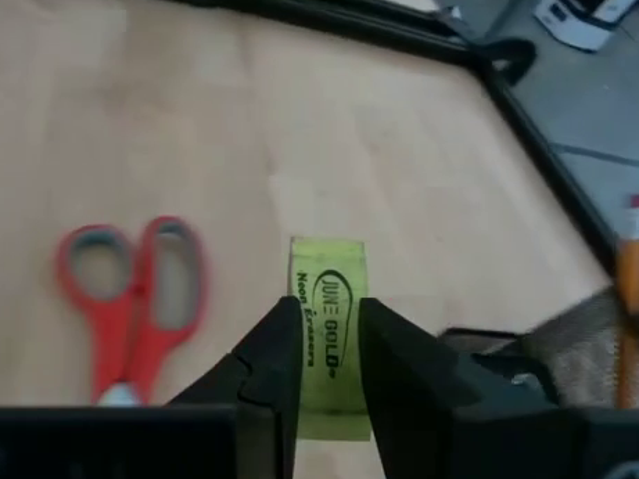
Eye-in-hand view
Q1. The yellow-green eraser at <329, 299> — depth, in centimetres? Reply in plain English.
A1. The yellow-green eraser at <329, 299> lies at roughly 10.9 cm from the camera.

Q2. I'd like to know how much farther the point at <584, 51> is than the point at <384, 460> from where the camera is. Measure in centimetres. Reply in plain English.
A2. Along the optical axis, the point at <584, 51> is offset behind the point at <384, 460> by 366.6 cm.

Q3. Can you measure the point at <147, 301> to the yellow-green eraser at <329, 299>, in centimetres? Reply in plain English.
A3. The distance separating the point at <147, 301> and the yellow-green eraser at <329, 299> is roughly 13.6 cm.

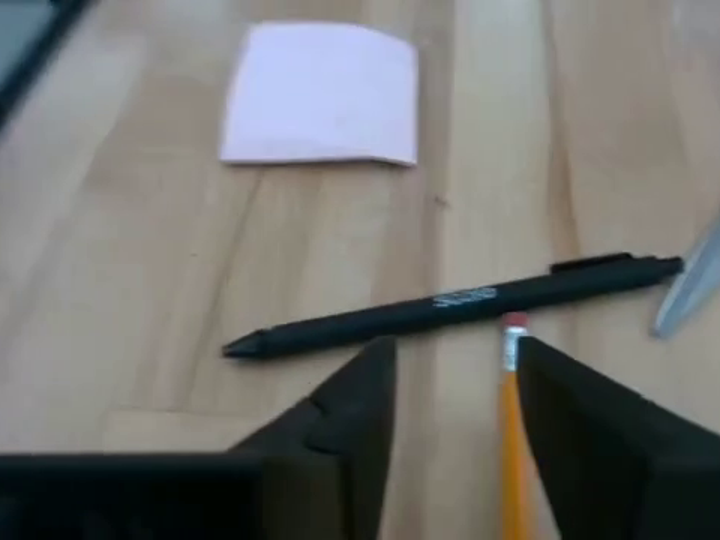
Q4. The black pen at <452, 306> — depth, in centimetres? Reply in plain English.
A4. The black pen at <452, 306> lies at roughly 14.5 cm from the camera.

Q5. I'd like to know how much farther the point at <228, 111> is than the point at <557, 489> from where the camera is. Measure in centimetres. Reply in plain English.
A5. Along the optical axis, the point at <228, 111> is offset behind the point at <557, 489> by 11.9 cm.

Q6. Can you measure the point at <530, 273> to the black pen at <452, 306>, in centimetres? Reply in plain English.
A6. The distance separating the point at <530, 273> and the black pen at <452, 306> is roughly 3.2 cm.

